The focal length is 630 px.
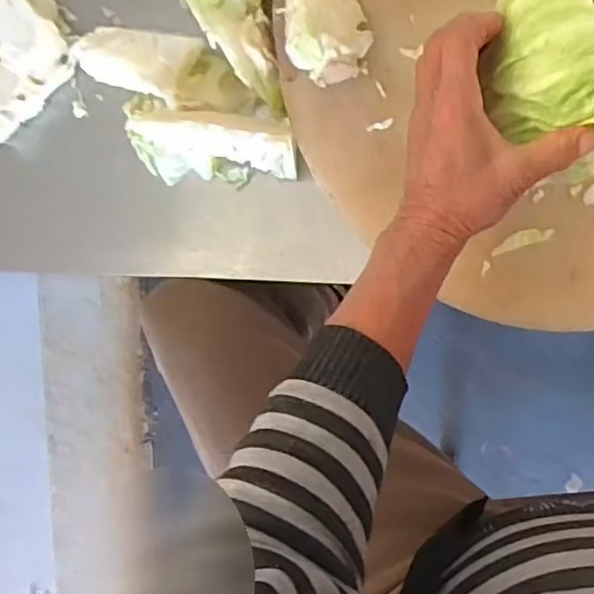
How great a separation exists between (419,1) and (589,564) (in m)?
0.398

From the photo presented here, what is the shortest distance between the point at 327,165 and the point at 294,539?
28.8 centimetres

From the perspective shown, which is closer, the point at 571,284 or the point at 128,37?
the point at 571,284

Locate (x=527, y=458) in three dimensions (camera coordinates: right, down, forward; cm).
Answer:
(35.0, 24.2, 87.2)

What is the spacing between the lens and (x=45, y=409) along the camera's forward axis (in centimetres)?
82.8

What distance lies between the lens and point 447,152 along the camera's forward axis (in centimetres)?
35.6

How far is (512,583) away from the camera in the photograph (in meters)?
0.308

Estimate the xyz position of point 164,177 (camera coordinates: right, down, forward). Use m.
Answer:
(-0.094, -0.089, 0.561)

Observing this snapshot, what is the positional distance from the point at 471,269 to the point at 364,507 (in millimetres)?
208

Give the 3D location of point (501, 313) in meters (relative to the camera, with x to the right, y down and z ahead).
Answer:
(0.157, 0.012, 0.456)

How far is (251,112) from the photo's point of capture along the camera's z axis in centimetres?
53.8

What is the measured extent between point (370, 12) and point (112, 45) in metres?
0.186

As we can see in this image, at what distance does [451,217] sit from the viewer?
1.177 feet

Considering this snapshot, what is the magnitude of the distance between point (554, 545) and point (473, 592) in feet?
0.173

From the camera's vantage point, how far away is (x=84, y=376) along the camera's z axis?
907mm

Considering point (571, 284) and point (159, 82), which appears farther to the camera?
point (159, 82)

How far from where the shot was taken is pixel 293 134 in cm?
49.8

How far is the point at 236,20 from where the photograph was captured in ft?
1.644

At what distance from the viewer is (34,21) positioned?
55.8 cm

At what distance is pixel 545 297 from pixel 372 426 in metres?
0.200
